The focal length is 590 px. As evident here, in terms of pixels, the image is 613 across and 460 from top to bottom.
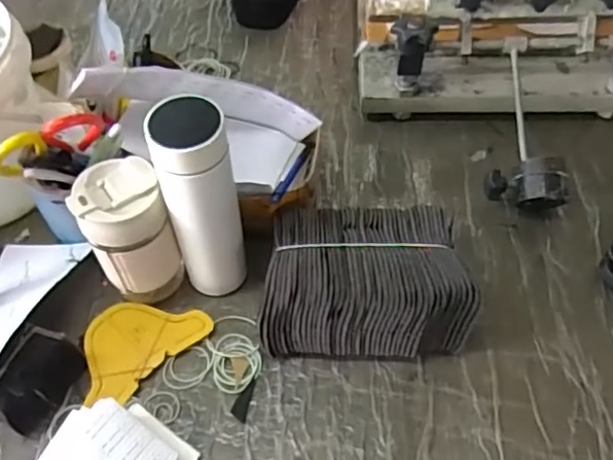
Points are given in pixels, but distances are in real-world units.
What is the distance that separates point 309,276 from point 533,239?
0.284 meters

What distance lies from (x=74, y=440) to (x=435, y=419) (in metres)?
0.322

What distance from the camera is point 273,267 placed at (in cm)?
54.4

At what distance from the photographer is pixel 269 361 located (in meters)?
0.585

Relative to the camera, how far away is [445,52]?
77.0cm

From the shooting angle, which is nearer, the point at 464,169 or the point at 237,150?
the point at 237,150

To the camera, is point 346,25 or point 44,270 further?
point 346,25

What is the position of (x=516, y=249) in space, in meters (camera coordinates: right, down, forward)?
(0.231, 0.021, 0.656)

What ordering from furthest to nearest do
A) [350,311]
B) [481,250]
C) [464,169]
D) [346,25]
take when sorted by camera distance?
1. [346,25]
2. [464,169]
3. [481,250]
4. [350,311]

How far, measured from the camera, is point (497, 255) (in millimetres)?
651

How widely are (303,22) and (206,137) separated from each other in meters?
0.488

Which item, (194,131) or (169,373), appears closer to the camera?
(194,131)

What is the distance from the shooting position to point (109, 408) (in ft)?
1.681

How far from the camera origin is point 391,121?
767 mm

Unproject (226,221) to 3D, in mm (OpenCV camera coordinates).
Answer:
(-75, -8, 546)

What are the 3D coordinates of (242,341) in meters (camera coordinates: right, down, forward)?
(-0.066, 0.113, 0.595)

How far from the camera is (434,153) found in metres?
0.738

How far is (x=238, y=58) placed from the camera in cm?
83.8

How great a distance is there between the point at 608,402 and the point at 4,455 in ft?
1.835

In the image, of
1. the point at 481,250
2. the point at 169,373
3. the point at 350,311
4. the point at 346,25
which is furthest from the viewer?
the point at 346,25

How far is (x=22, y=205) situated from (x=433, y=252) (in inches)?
18.30

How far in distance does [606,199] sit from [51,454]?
0.638 metres

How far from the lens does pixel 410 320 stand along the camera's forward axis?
1.725 ft
